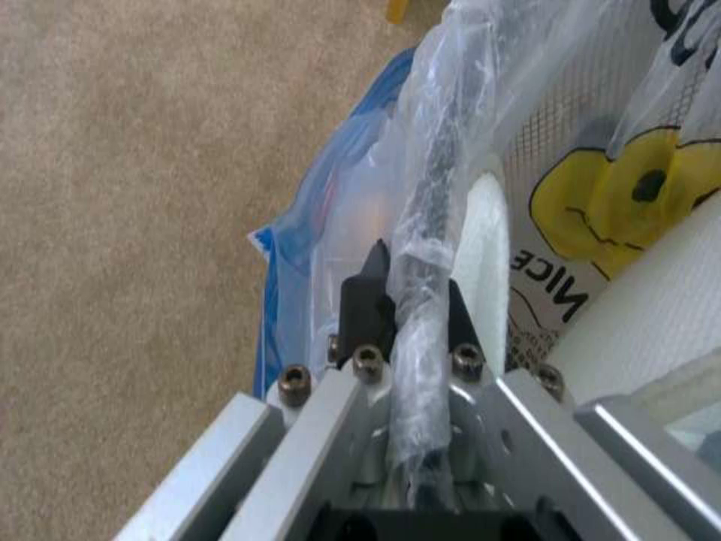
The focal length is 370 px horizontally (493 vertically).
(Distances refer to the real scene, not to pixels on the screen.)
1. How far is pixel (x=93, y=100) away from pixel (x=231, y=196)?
Around 19.0 cm.
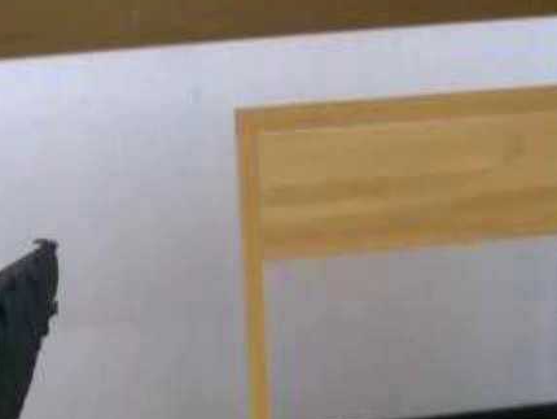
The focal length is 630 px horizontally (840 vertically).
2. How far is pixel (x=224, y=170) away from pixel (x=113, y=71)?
Around 22.7 cm.
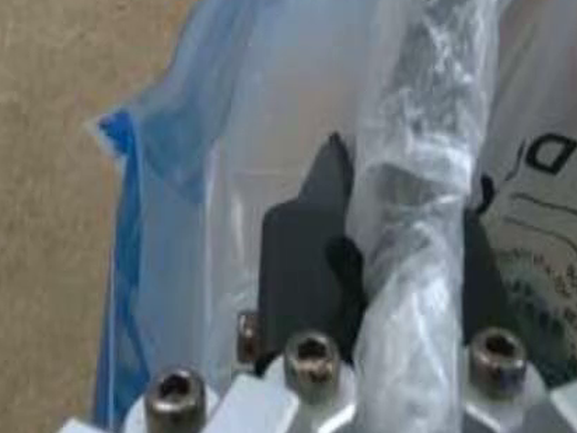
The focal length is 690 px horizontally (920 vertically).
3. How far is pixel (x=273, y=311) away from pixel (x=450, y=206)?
Around 3.2 cm.
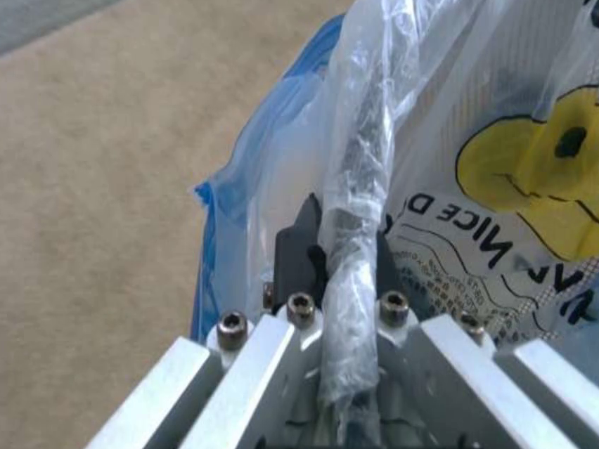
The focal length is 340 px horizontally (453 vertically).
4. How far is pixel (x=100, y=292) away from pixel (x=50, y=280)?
Around 6.7 cm.
